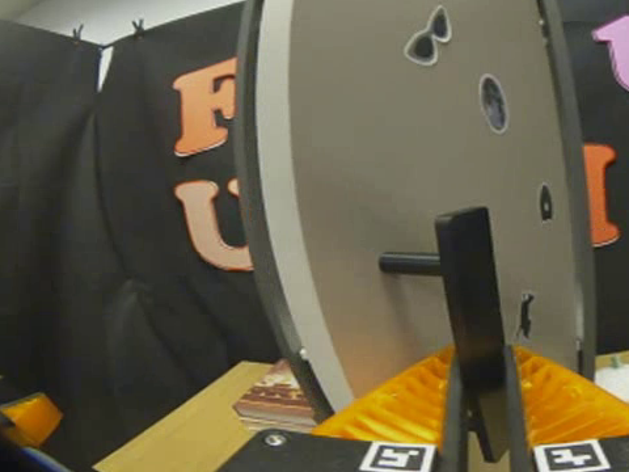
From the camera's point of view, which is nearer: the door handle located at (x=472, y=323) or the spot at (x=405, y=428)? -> the spot at (x=405, y=428)
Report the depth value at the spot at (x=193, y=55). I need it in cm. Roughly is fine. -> 68 cm
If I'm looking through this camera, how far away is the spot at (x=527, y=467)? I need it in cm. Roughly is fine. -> 6 cm
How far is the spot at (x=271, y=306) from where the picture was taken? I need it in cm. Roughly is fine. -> 25 cm
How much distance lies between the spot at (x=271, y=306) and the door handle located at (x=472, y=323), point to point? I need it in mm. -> 159 mm
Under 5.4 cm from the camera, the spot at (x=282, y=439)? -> nope
